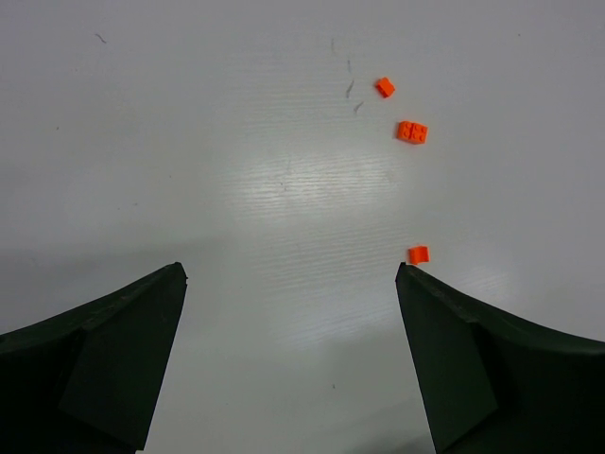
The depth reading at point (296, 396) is 33 centimeters.
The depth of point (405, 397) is 38 centimeters.
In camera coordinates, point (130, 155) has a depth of 27 centimeters.
